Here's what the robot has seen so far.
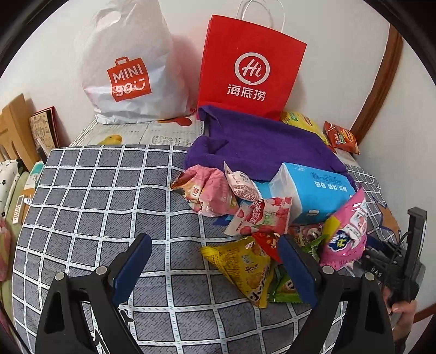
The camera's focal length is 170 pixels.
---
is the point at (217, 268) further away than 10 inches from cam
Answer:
No
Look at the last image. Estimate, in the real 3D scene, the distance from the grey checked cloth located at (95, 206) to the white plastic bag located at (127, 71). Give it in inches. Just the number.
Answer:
10.7
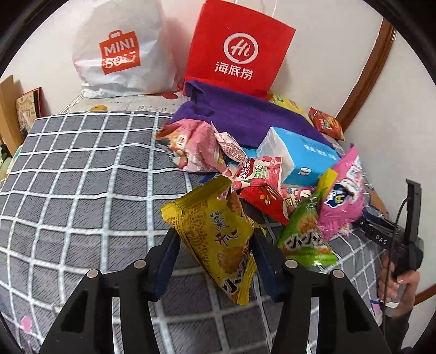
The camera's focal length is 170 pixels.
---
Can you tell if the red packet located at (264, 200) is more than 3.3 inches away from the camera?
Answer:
Yes
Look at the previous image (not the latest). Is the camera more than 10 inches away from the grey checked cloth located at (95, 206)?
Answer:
No
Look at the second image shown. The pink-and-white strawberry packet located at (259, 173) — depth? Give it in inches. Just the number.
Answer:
6.6
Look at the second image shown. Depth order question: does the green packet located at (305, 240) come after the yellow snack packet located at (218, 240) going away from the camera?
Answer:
Yes
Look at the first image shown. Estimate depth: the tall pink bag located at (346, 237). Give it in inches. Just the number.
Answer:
5.1
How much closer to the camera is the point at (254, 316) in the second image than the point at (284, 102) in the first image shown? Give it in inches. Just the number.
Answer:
10.2
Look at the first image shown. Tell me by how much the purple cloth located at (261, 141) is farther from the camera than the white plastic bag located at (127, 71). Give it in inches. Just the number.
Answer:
4.8
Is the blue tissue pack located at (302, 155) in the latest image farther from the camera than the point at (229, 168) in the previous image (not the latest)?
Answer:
No
